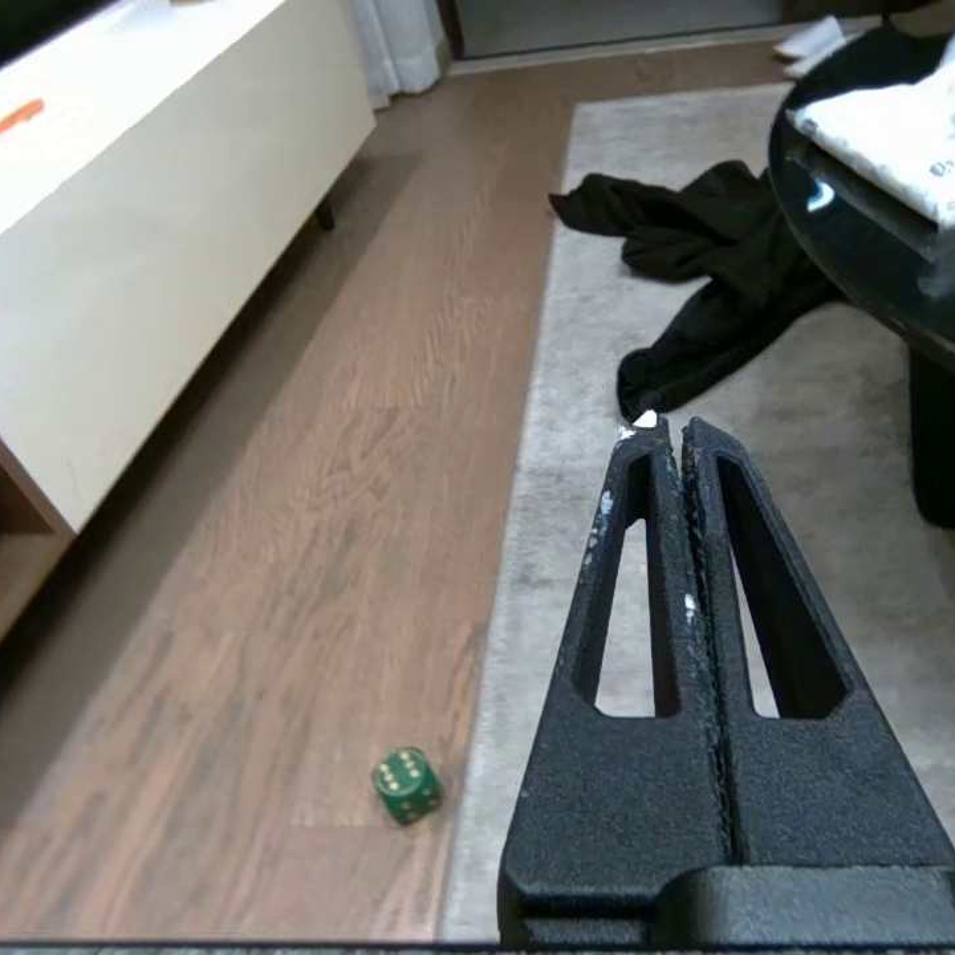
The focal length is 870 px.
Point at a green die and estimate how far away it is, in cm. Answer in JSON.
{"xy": [405, 783], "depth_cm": 76.6}
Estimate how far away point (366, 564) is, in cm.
102.7
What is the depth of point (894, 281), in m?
0.569
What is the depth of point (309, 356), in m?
1.369
